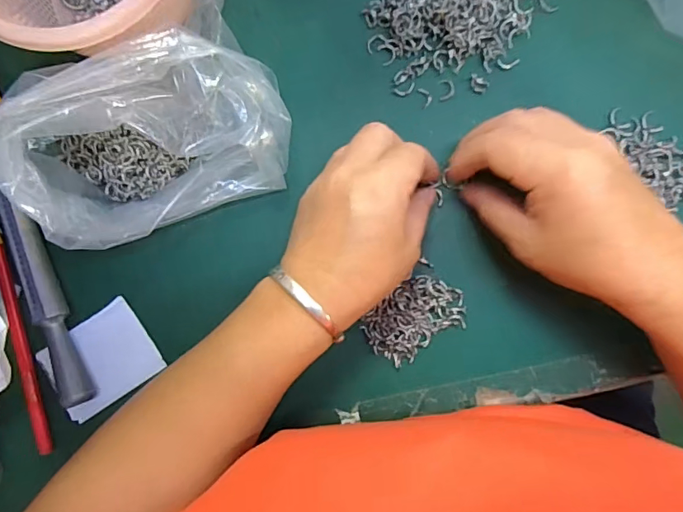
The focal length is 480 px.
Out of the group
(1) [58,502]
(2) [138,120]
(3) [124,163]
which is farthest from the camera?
(3) [124,163]

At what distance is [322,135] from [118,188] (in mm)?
141

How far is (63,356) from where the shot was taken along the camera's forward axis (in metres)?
0.308

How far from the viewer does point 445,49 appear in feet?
1.037

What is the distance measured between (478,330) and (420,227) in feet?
0.271

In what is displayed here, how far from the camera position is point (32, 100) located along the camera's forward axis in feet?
0.771

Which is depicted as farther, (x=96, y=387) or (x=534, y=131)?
(x=96, y=387)

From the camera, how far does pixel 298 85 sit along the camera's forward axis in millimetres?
319

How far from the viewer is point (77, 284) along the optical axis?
0.319 m

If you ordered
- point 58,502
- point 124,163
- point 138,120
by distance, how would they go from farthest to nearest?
point 124,163 > point 138,120 > point 58,502

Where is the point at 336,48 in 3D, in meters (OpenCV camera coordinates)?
(-0.004, -0.138, 0.321)

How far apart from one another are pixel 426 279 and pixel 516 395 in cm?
9.3

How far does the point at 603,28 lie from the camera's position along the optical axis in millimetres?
320

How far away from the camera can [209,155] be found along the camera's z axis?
0.301 meters

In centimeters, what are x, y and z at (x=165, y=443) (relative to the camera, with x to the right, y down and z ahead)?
(-8.9, 9.4, 23.4)

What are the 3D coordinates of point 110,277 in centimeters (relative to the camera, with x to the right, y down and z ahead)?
(-16.1, 1.5, 31.9)

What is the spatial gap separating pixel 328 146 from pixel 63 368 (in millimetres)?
232

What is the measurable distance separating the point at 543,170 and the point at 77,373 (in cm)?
31.0

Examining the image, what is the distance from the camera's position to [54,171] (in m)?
0.292

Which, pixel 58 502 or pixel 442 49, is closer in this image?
pixel 58 502

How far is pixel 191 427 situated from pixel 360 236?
5.08 inches

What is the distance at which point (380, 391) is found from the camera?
318 mm
